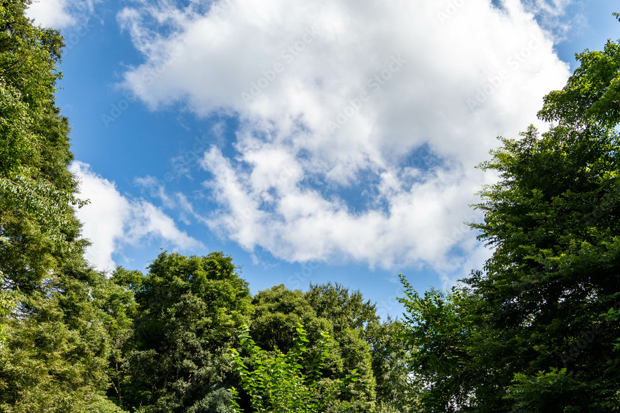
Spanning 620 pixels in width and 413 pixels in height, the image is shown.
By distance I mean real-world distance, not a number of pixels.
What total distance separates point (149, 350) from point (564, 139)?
28.5 metres

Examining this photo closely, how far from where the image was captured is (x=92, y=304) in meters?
18.2

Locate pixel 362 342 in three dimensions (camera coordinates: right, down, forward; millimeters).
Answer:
(4465, 11583, 28762)

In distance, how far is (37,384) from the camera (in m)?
13.2

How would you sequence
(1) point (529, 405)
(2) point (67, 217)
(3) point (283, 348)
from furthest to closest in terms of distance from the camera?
(3) point (283, 348), (2) point (67, 217), (1) point (529, 405)

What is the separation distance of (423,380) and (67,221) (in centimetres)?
1157

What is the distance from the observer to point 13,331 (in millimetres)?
12306

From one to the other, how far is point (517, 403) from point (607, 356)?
2140 millimetres

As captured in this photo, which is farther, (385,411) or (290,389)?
(385,411)

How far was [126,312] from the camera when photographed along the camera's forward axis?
2868cm

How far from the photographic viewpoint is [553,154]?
30.5ft

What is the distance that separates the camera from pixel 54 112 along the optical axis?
16590mm

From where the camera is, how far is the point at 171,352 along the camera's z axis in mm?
25066

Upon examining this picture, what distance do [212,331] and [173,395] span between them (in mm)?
4665

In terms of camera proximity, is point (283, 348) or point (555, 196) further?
point (283, 348)

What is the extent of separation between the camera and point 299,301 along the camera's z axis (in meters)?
31.7

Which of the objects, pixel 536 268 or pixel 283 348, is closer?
pixel 536 268

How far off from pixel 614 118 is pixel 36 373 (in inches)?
813

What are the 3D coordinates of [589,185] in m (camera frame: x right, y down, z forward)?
(7.60, -0.59, 8.95)

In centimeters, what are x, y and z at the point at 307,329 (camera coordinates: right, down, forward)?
(-16, 998, 2764)

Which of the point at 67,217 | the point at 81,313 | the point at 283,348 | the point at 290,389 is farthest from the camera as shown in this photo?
the point at 283,348

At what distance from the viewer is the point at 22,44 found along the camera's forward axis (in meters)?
10.2

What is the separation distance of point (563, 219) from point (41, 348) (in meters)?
18.8
